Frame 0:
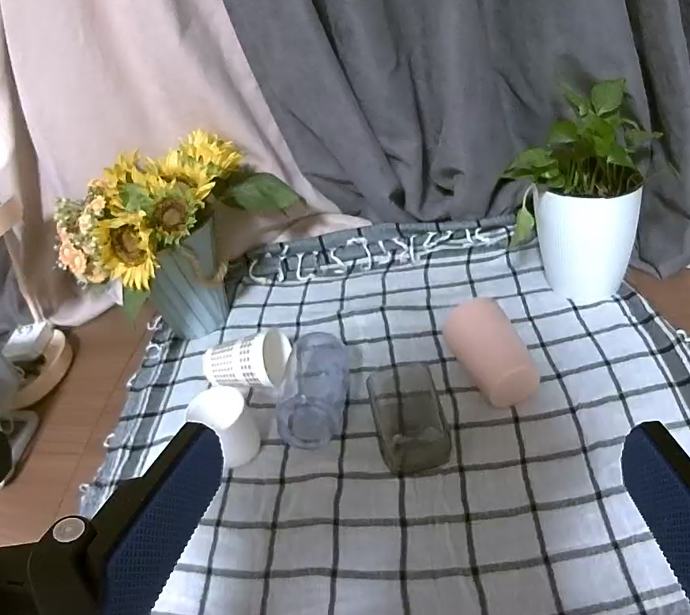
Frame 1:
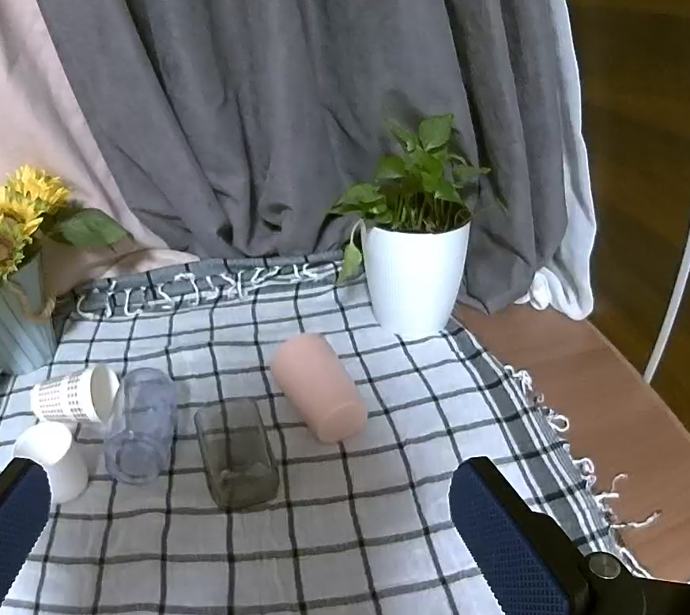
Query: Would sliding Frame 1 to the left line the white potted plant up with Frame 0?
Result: no
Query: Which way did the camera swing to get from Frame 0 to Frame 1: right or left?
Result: right
